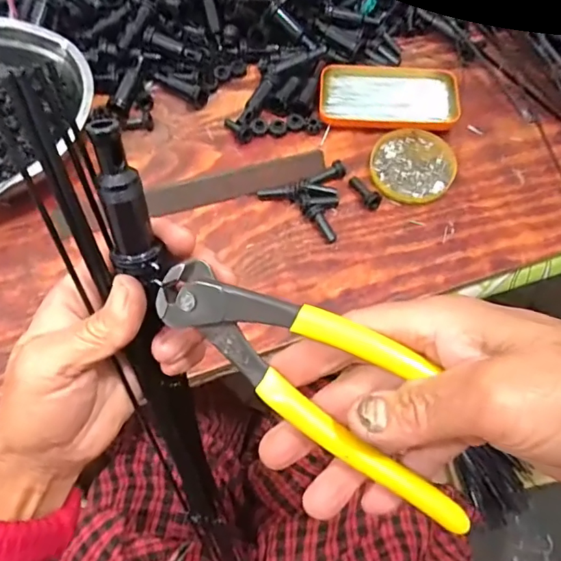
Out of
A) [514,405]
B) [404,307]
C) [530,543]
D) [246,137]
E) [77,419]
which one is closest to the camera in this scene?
[514,405]

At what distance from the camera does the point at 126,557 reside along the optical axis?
0.472 meters

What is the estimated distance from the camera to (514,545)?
102.8 cm

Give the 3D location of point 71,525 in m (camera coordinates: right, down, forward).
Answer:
(-0.116, 0.136, 0.278)

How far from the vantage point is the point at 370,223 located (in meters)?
0.480

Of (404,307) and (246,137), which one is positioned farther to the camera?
(246,137)

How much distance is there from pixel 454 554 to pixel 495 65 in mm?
543

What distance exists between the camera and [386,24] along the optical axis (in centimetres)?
58.3

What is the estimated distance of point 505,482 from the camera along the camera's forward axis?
1056mm

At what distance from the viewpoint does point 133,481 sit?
55.7 centimetres

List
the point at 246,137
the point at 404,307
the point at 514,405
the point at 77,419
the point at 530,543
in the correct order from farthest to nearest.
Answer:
the point at 530,543 → the point at 246,137 → the point at 77,419 → the point at 404,307 → the point at 514,405

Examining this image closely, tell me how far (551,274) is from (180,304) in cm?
42.4

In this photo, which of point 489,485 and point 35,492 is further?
point 489,485

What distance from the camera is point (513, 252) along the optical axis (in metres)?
0.472

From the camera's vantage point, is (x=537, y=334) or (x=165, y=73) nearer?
(x=537, y=334)

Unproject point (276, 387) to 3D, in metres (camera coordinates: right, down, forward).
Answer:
(-0.002, 0.047, 0.220)

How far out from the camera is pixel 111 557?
46.7 cm

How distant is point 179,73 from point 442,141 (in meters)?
0.299

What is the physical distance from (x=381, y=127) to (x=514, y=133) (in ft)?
0.464

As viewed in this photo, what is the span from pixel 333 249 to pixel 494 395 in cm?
31.8

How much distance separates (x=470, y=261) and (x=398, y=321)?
299mm

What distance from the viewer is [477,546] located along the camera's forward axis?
3.416ft

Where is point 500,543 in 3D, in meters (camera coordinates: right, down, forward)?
(0.455, 0.544, 1.034)
